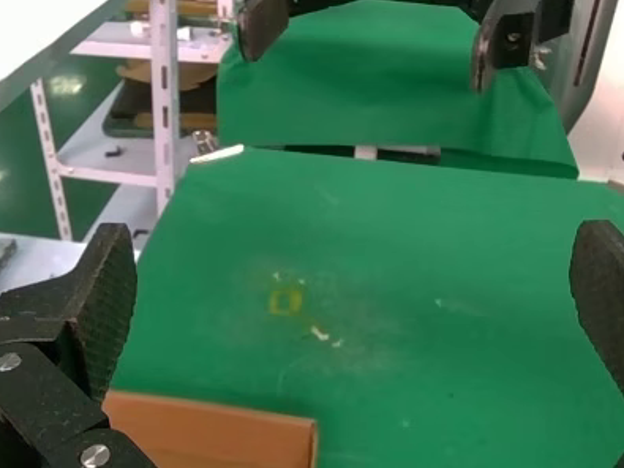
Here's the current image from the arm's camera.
The camera sees the spot at x=578, y=150 at a depth of 1952 millimeters.
Measured point to point, the spot at x=386, y=282 and the spot at x=612, y=443 are 250 millimeters apart.
The real-world distance between the spot at x=348, y=160 and the spot at x=578, y=150 is approximately 1276 millimeters.
